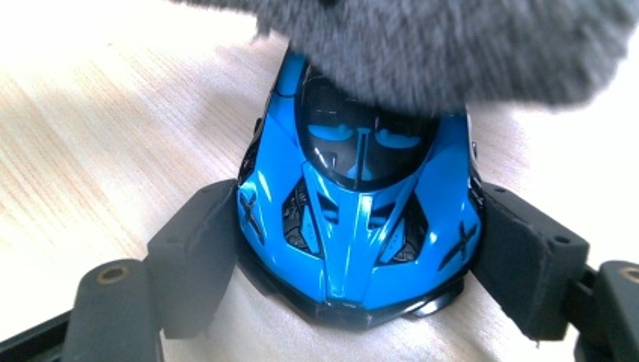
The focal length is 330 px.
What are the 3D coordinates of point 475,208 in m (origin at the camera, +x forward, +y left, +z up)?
(0.075, -0.036, -0.007)

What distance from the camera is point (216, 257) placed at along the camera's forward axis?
0.073m

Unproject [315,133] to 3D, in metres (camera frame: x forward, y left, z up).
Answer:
(0.097, 0.001, 0.014)

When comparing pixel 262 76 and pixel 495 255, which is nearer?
pixel 495 255

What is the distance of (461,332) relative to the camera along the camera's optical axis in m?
0.092

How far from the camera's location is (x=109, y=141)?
0.128 meters

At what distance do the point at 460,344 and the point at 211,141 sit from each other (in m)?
0.108

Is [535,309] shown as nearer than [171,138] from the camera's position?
Yes

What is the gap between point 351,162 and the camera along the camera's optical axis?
3.60 inches

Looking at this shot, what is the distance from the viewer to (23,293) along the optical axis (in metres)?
0.099

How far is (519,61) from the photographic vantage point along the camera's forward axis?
7.7 centimetres

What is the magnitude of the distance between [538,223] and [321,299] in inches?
1.98

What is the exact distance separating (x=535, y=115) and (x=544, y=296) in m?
0.096

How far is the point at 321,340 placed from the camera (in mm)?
92

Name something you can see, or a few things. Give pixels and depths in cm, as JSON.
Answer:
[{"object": "blue toy car", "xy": [359, 211], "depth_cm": 8.5}]

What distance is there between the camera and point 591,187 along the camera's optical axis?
0.379 ft

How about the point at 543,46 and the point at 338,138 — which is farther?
the point at 338,138

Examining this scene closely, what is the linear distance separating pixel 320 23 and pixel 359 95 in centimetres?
2.3
